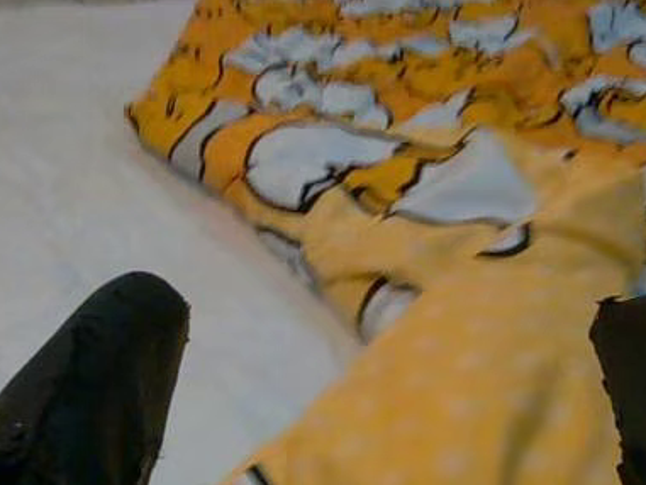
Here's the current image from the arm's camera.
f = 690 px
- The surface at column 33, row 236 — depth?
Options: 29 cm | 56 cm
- 56 cm
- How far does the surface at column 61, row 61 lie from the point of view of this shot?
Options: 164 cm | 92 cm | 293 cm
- 92 cm
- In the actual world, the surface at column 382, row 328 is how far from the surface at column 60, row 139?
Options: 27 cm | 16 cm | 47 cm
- 47 cm
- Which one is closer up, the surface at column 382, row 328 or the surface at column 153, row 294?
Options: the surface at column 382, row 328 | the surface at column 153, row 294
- the surface at column 153, row 294
